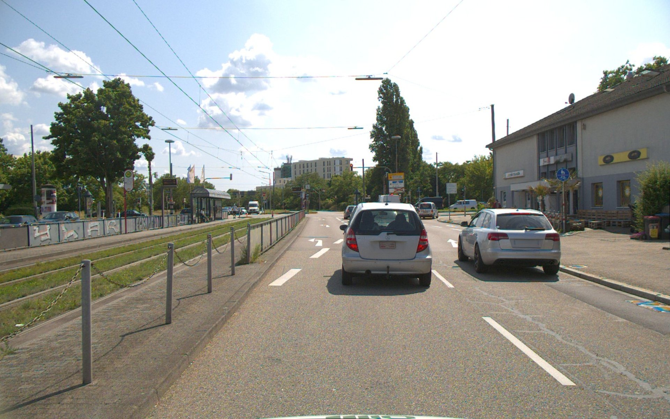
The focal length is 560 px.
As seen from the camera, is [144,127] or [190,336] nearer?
[190,336]

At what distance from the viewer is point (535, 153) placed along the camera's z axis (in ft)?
146

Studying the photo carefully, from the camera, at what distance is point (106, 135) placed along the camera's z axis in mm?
52698

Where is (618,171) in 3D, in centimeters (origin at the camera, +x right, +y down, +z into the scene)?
(1615, -188, 3266)

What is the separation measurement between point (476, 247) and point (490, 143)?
41796mm

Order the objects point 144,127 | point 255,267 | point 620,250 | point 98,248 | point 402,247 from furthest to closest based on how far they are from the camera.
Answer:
1. point 144,127
2. point 98,248
3. point 620,250
4. point 255,267
5. point 402,247

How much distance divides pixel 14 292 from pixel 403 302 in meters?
7.78

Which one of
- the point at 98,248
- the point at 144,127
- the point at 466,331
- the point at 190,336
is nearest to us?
the point at 190,336

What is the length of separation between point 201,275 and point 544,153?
120ft

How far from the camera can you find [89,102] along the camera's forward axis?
5391cm

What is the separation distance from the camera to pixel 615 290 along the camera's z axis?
10.5 m

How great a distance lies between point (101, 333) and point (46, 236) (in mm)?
18457

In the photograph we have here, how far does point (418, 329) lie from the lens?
23.2ft

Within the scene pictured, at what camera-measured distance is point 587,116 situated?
3608cm

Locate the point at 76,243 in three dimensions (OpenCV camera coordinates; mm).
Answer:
(-11411, 1533, 24370)

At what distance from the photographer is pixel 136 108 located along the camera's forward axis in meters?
55.3

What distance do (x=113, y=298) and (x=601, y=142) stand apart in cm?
3225

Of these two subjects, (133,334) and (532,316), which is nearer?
(133,334)

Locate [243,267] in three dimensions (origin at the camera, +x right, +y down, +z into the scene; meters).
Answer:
(-2.24, 1.35, 13.00)

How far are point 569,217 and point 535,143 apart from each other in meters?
14.3

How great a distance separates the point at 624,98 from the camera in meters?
31.0

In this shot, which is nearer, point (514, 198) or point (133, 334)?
point (133, 334)

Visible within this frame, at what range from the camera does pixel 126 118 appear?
52385 mm
